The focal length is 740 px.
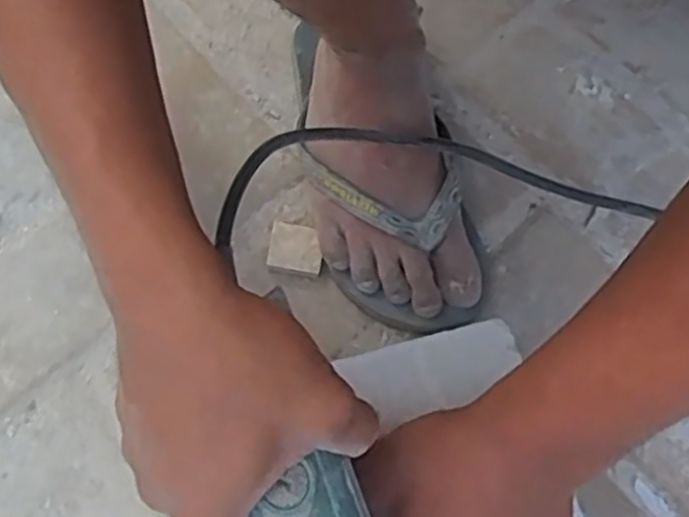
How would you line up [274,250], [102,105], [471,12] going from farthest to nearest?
[471,12]
[274,250]
[102,105]

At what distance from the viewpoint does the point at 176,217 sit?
260 mm

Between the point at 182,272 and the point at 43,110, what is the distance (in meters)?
0.080

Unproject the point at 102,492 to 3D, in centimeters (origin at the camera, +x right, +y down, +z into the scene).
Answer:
(-15.0, 14.2, 45.5)

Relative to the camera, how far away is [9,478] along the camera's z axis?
45.7 centimetres

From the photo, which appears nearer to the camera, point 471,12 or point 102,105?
point 102,105

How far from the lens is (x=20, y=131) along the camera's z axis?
0.523 meters

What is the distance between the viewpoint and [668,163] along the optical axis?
54.9cm

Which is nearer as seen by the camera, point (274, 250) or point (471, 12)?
point (274, 250)

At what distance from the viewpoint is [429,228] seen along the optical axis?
1.555 ft

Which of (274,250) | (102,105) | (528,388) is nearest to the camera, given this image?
(102,105)

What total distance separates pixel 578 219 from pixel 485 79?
12.3cm

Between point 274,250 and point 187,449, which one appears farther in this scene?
point 274,250

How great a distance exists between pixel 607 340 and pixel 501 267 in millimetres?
225

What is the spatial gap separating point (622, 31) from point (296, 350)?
1.446 feet

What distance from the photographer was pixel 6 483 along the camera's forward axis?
45.5cm

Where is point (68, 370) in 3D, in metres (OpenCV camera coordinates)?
(-0.181, 0.073, 0.476)

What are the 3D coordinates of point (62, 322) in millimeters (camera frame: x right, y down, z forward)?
(-188, 42, 482)

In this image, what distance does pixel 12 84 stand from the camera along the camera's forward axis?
0.880 ft

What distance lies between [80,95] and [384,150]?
240mm

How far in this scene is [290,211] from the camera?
51.9 cm

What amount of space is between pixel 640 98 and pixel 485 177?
137 mm

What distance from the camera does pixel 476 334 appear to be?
0.424m
